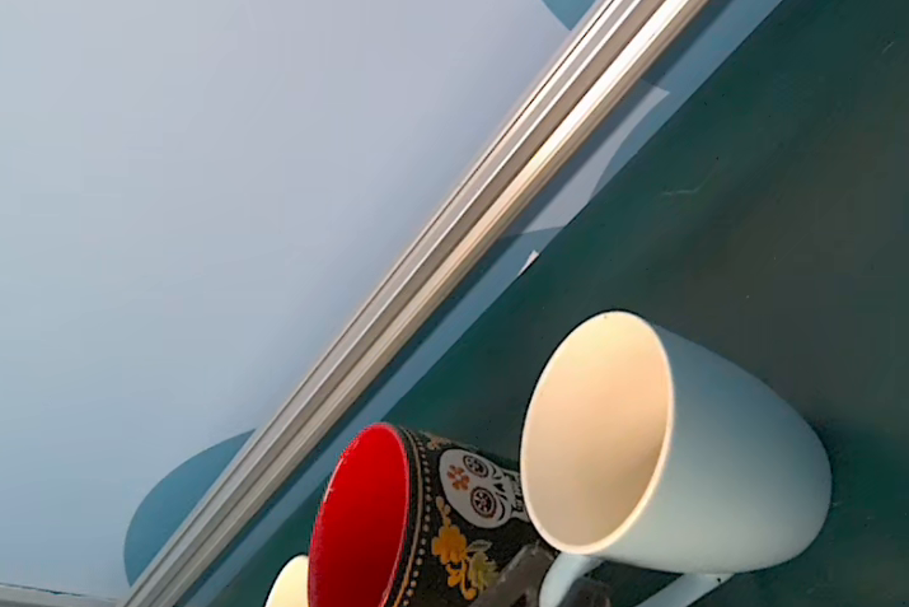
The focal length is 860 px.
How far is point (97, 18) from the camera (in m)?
0.433
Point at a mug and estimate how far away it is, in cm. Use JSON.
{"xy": [422, 517], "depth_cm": 38.3}
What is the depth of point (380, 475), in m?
0.457
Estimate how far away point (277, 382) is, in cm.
66.4
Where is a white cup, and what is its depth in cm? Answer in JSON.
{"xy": [676, 474], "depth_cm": 29.0}
